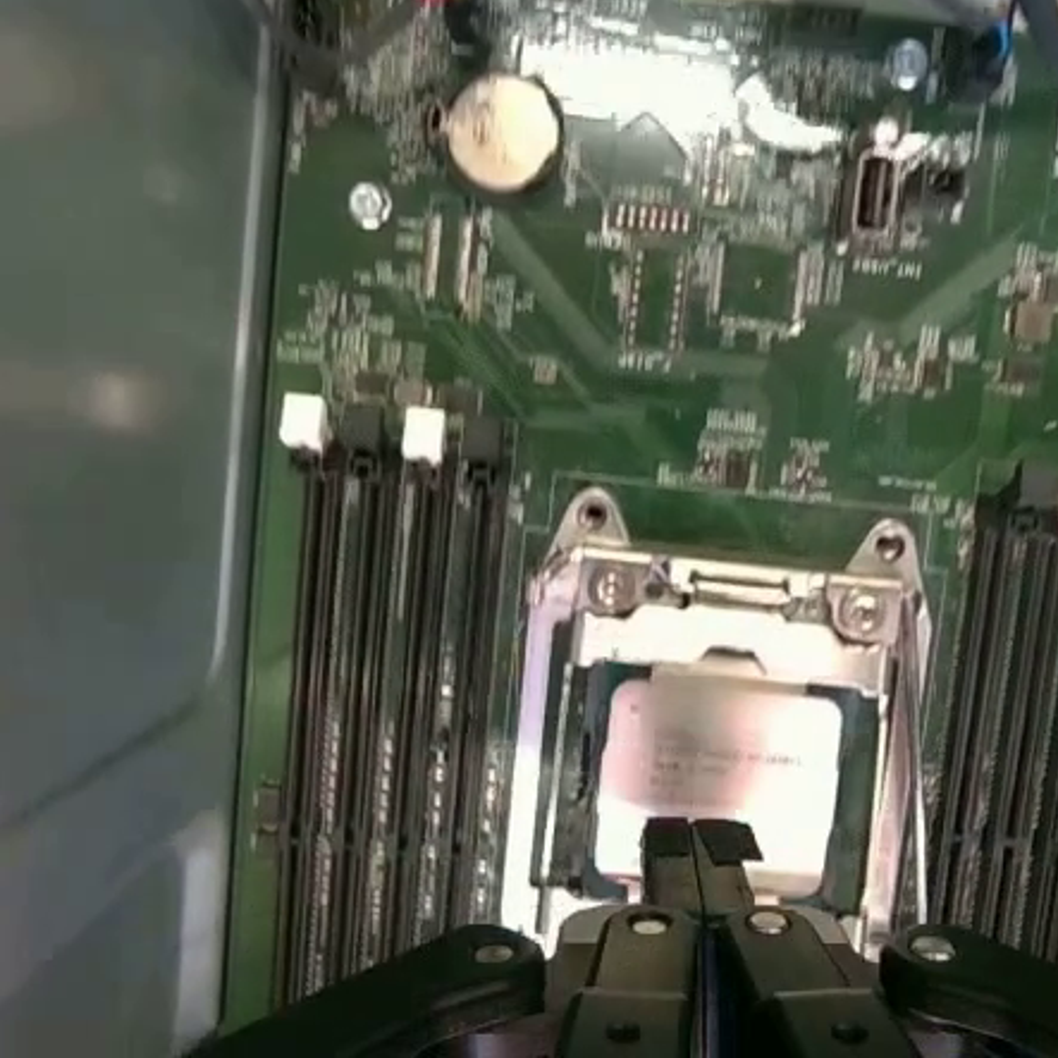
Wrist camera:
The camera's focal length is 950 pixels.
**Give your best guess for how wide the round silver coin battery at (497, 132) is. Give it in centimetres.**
~2.2 cm.

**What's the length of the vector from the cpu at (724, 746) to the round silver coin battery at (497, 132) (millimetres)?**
~119 mm.

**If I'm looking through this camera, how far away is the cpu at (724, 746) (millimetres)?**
~176 mm.

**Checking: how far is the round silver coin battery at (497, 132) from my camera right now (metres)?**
~0.168 m.

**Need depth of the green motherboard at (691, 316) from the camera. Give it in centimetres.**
~17.7 cm.

